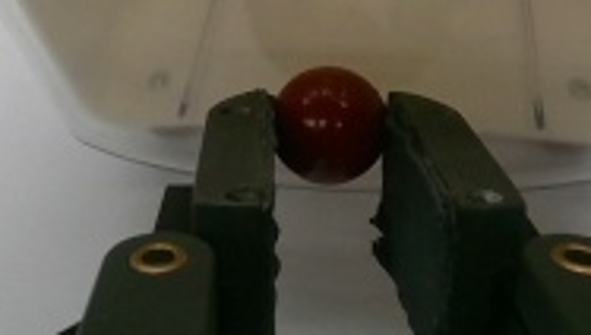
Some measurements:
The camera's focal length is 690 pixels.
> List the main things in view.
Dark gripper jaws, shiny red ball, cream-coloured container or panel, whitish surface
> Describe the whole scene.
Two dark gripper jaws reach in from the bottom of the view, with a shiny dark red ball between their tips. Behind them is a pale, cream-coloured container or panel with rounded edges, resting against a plain whitish surface.
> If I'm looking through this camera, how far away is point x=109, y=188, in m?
0.171
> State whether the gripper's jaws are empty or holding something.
Holding something
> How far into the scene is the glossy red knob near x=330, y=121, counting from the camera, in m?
0.098
